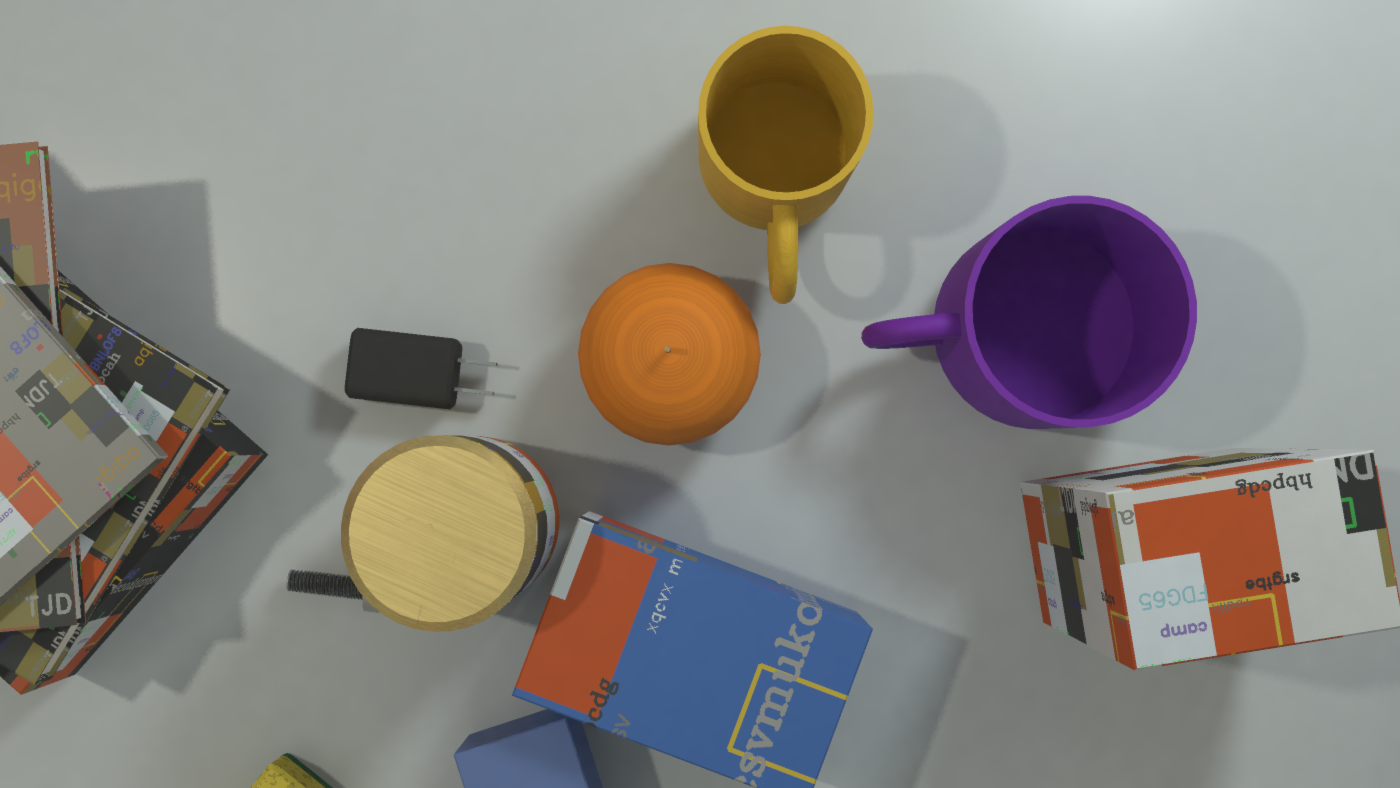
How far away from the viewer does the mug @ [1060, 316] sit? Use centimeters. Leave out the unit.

73.0

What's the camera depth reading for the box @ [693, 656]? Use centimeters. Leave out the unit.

66.1

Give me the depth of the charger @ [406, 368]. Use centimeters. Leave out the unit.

71.0

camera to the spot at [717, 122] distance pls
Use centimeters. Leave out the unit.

73.3

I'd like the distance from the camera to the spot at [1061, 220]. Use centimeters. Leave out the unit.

69.8

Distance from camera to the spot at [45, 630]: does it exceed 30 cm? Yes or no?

Yes

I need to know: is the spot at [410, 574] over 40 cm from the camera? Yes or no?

Yes

